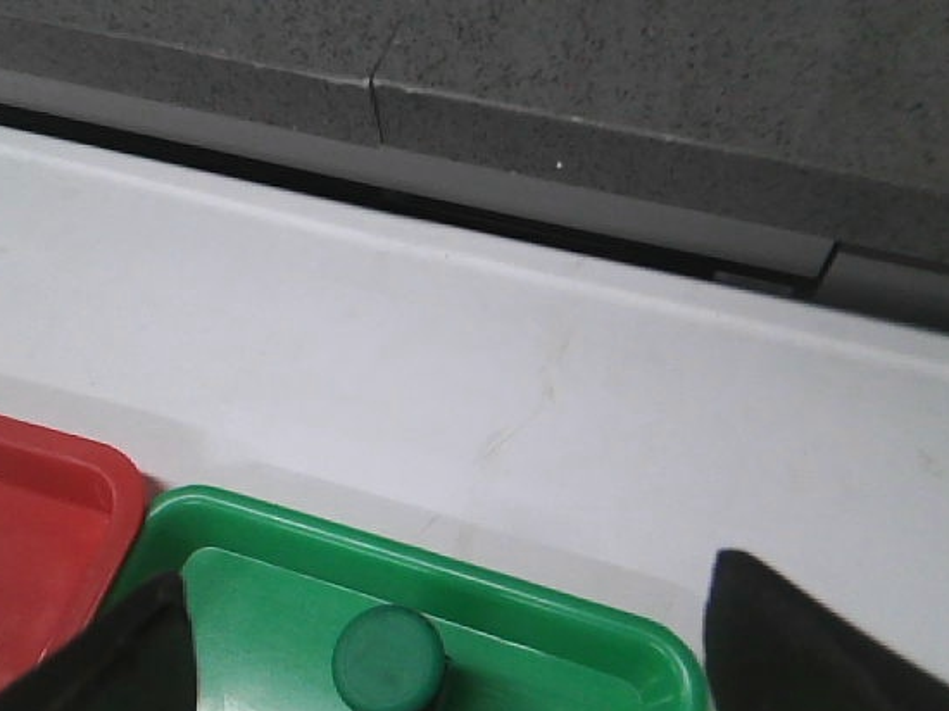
Would the gripper still be short of the green tray @ [573, 703] after advancing 8 centimetres in the direction it points?
[A] No [B] Yes
Answer:
B
Would the gripper still be short of the red tray @ [18, 516] after advancing 20 centimetres in the direction it points?
[A] No [B] Yes
Answer:
B
Would the gripper still be short of the green button @ [389, 654] after advancing 9 centimetres in the direction it points?
[A] No [B] Yes
Answer:
B
How far sideways must you move the gripper to be aligned with the green tray @ [573, 703]?
[A] 5.0 centimetres left [B] 5.0 centimetres right
Answer:
B
how much left or right till im lined up with the red tray @ [18, 516]
[A] 20.4 centimetres right [B] 20.4 centimetres left
Answer:
B
